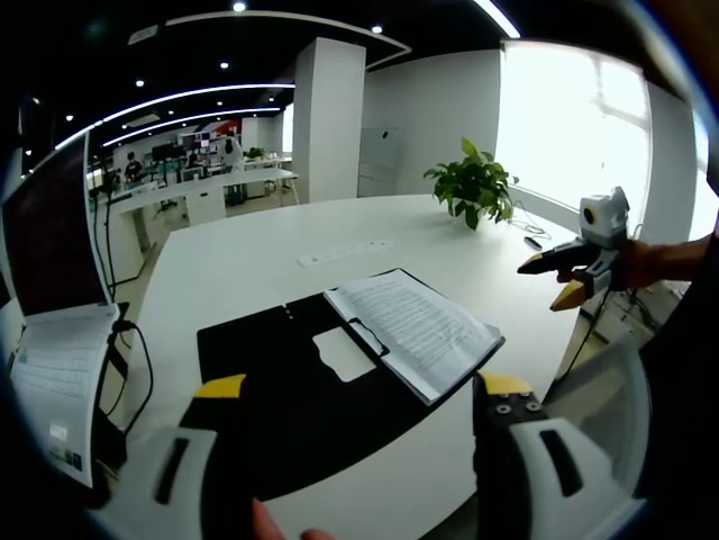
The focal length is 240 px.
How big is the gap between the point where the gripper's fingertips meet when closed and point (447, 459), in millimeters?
214

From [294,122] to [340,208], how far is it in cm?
243.9

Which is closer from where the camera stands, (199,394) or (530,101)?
(199,394)

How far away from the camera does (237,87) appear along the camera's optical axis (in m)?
3.324

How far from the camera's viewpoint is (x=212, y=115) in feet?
16.035

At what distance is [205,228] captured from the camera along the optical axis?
2.674 feet

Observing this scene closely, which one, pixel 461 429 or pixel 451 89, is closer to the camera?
pixel 461 429

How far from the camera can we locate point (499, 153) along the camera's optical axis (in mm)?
2023

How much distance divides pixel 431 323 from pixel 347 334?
6.02 inches

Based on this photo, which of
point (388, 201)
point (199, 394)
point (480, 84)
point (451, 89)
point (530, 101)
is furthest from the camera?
point (451, 89)

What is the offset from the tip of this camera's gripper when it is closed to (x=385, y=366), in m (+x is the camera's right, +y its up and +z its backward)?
(0.032, -0.084, -0.216)

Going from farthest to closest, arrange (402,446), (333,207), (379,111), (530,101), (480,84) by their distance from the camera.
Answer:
(379,111)
(480,84)
(530,101)
(333,207)
(402,446)

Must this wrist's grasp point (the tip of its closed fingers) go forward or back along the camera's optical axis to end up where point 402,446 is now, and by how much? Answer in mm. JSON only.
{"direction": "forward", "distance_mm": 108}

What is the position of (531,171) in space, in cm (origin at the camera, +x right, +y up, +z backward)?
(173.5, 100.4, -180.4)

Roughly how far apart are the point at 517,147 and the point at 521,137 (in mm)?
132

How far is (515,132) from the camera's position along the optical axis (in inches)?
70.05

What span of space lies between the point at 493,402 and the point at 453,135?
301.5 cm

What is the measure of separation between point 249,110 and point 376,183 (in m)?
5.264

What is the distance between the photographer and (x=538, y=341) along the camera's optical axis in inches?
14.56

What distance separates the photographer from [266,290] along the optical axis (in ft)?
1.596

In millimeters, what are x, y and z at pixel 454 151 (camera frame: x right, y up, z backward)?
(1104, 1417, -2426)

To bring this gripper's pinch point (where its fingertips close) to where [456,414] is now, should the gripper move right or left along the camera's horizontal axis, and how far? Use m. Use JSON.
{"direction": "right", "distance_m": 0.125}

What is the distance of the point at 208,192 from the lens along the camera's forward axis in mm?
1813

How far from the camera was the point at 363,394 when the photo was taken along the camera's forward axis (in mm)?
290

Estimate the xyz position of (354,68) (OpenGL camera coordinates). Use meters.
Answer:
(-0.097, 2.561, -2.196)

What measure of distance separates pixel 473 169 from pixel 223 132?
7.574m

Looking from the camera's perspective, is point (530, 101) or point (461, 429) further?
point (530, 101)
